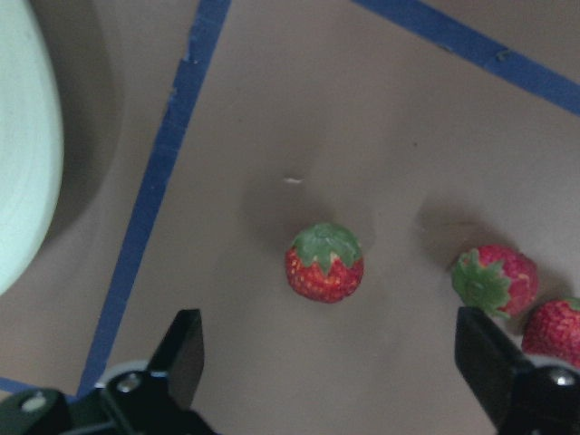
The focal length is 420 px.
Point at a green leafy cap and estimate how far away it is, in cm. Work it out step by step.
Pixel: (317, 244)
Edge pixels: (298, 255), (355, 239)
Span in the image = sqrt((355 - 298)^2 + (255 - 239)^2) = 59 px
Physical span ≈ 2.3 cm
Distance = focal length * physical span / span in the image = 420 * 2.3 / 59 = 16.4 cm
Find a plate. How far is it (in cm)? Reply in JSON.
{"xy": [31, 122], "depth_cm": 14.1}
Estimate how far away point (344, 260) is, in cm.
16.0
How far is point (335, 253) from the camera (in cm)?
16.0
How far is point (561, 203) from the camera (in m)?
0.179
